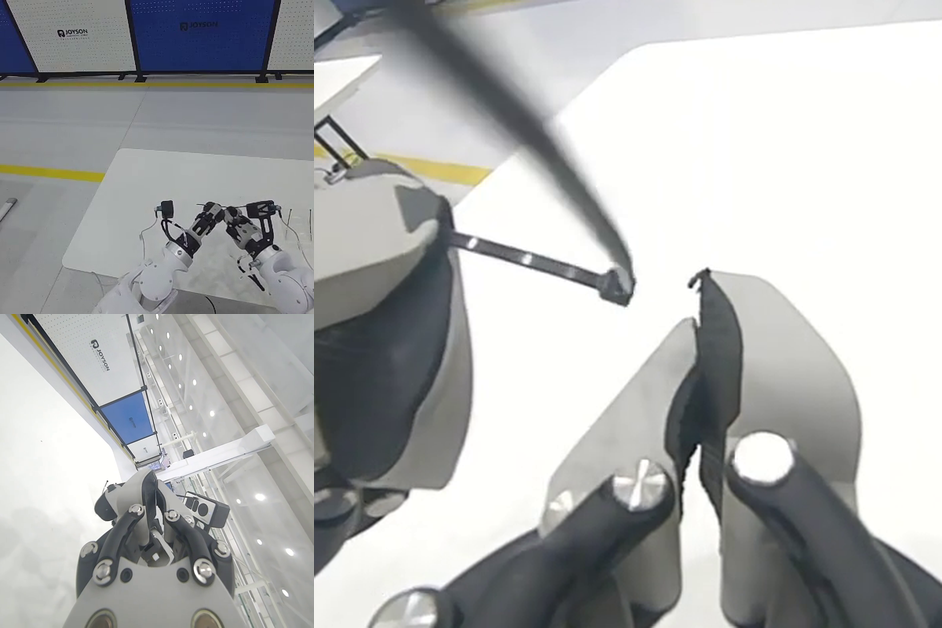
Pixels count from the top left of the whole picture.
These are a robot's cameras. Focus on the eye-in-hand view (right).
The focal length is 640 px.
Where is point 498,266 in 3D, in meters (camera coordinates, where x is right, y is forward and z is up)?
(-0.091, 0.494, 0.038)

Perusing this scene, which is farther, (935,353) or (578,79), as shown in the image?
(578,79)

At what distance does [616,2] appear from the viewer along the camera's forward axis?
2.698 m

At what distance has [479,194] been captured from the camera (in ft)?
1.967

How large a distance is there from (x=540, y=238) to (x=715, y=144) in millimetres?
155

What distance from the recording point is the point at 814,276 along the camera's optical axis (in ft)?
1.059

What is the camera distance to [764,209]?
38.2 cm

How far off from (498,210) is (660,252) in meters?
0.208

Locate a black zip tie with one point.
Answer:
[529,262]

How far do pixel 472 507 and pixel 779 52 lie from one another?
1.406 feet

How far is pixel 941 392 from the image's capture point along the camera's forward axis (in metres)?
0.244

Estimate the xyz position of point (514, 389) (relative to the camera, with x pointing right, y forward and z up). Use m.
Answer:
(-0.062, 0.387, -0.047)

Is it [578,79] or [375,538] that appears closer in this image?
[375,538]

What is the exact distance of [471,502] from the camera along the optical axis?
34.3 centimetres

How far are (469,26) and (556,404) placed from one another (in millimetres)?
3557

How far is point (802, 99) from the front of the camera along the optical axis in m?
0.443

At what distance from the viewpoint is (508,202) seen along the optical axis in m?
0.559
